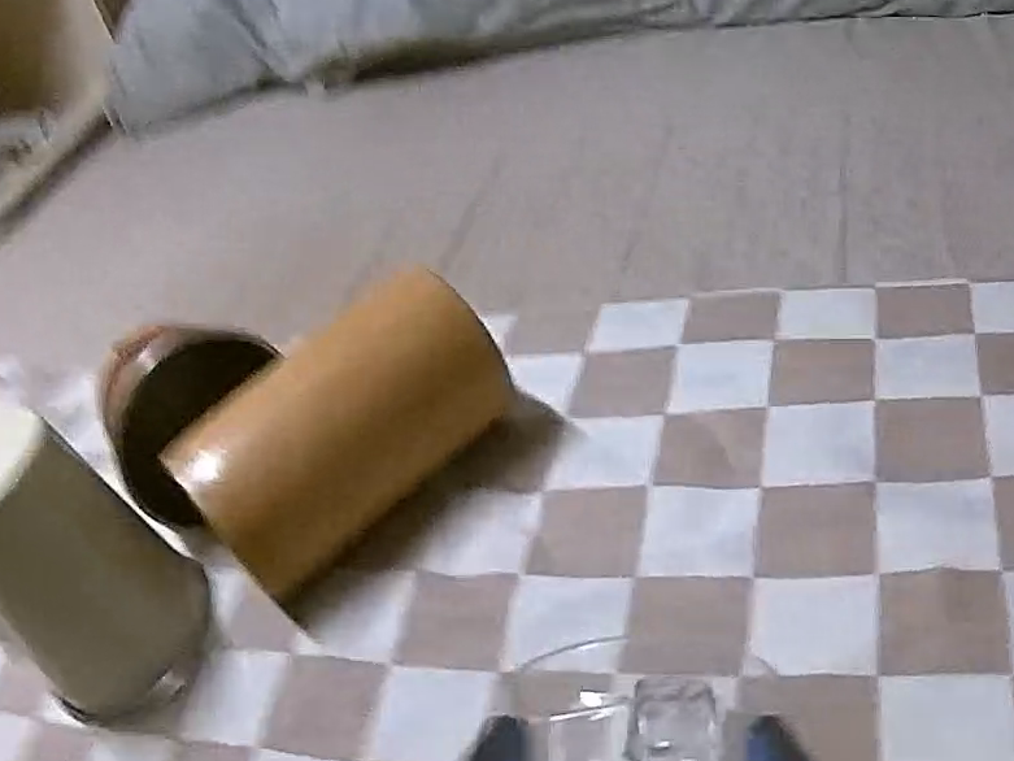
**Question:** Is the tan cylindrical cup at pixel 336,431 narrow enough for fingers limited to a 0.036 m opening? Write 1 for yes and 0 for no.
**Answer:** 0

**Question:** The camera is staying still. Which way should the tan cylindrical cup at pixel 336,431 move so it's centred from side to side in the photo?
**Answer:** right

